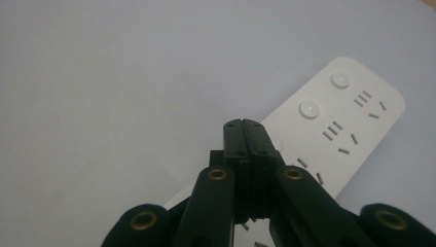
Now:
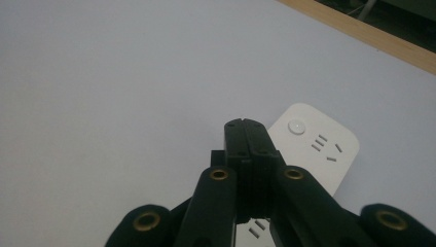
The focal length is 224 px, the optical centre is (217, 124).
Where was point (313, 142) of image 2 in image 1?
[356, 97]
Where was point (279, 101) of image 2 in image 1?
[318, 56]
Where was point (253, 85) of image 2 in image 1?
[291, 38]
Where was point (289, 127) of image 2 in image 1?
[332, 79]
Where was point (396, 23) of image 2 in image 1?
out of view
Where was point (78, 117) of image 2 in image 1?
[111, 54]
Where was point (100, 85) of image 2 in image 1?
[132, 24]
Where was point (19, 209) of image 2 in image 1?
[59, 134]
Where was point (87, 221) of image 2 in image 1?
[122, 153]
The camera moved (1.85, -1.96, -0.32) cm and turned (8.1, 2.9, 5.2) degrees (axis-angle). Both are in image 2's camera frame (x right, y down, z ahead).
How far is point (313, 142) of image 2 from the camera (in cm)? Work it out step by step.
In image 1: (356, 97)
Lens distortion: small
Corrected for the turn = (356, 97) rotated by (-8.1, -2.9, -5.2) degrees = (338, 118)
Parallax in x = 338 - 313 = 25 px
Pixels from centre = 338 - 217 = 121 px
Depth = (focal length × move right - pixels from centre × move ahead) / parallax = (224 × 1.85 - 121 × (-0.32)) / 25 = (414.4 - (-38.72)) / 25 = 453.12 / 25 = 18.1 cm
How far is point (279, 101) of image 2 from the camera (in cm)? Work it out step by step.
In image 1: (318, 56)
Lens distortion: small
Corrected for the turn = (318, 56) rotated by (-8.1, -2.9, -5.2) degrees = (297, 83)
Parallax in x = 297 - 279 = 18 px
Pixels from centre = 297 - 217 = 80 px
Depth = (focal length × move right - pixels from centre × move ahead) / parallax = (224 × 1.85 - 80 × (-0.32)) / 18 = (414.4 - (-25.6)) / 18 = 440 / 18 = 24.4 cm
